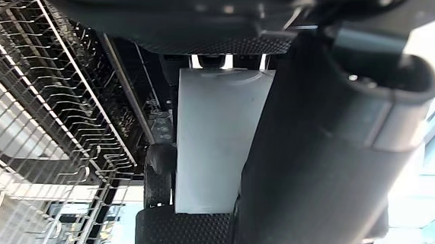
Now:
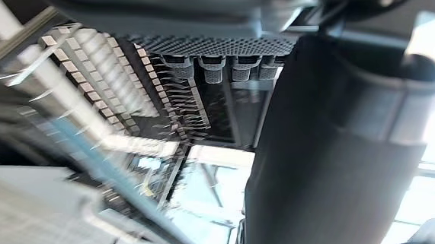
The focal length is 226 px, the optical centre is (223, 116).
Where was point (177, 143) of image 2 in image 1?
[96, 188]
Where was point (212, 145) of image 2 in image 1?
[141, 184]
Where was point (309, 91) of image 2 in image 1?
on the gripper
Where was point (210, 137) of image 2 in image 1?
[138, 176]
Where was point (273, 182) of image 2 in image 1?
on the gripper
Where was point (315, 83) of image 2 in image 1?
on the gripper
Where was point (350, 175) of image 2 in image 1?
moved
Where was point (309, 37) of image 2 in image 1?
on the gripper
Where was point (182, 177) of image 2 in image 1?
[101, 231]
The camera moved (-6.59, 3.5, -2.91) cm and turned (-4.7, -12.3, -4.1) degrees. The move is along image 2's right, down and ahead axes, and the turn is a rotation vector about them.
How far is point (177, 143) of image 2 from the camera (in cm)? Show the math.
Same point in image 1: (96, 188)
Lens distortion: small
Corrected for the turn = (96, 188) rotated by (4.7, 12.3, 4.1) degrees = (152, 156)
Parallax in x = 152 − 177 = -25 px
Pixels from centre = 152 − 223 = -71 px
Depth = (focal length × move right − pixels from centre × move ahead) / parallax = (226 × (-6.59) − (-71) × (-2.91)) / (-25) = (-1489.34 − 206.61) / (-25) = -1695.95 / (-25) = 67.8 cm
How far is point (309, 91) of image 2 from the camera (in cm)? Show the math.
Same point in image 1: it moves with the camera, so can't triangulate
Estimated depth ≈ 5.2 cm
